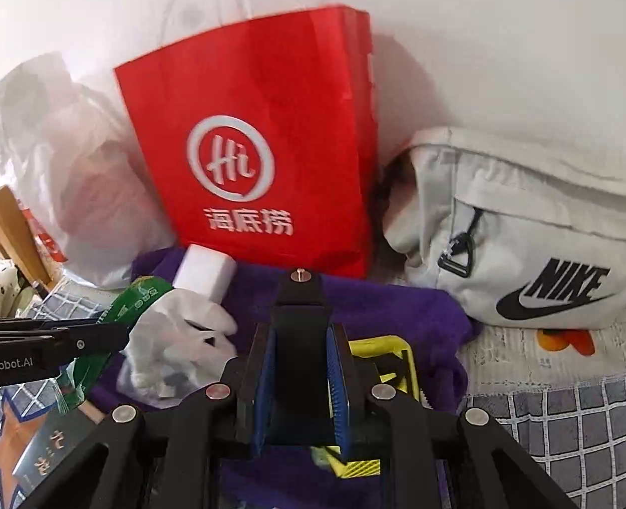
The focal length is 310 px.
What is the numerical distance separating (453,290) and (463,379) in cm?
8.6

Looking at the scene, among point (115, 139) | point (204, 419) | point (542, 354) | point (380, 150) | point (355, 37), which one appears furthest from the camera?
point (115, 139)

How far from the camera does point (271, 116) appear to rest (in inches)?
8.75

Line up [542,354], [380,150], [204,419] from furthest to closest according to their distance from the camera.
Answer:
[380,150]
[542,354]
[204,419]

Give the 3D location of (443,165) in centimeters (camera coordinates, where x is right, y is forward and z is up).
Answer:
(10.8, 23.2, 7.4)

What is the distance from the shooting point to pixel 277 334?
0.400 ft

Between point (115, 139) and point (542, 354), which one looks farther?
point (115, 139)

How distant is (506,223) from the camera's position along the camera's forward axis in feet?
0.718

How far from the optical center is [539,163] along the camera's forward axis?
194 mm

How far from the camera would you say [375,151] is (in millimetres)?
297

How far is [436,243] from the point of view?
0.883ft

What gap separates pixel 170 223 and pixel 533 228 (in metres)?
0.410

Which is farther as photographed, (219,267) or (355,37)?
(219,267)

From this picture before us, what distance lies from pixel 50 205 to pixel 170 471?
341 millimetres

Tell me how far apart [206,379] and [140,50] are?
1.369 ft

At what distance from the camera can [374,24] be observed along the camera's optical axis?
0.250 meters

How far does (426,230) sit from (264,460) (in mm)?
241

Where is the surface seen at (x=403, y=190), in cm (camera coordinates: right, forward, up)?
(9.2, 29.9, 6.4)

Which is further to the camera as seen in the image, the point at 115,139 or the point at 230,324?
the point at 115,139

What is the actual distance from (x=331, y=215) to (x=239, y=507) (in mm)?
258

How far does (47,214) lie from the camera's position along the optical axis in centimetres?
24.9

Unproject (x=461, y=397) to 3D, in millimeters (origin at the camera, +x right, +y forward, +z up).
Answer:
(119, 206, -112)

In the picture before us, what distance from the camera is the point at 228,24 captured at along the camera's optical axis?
17.9cm
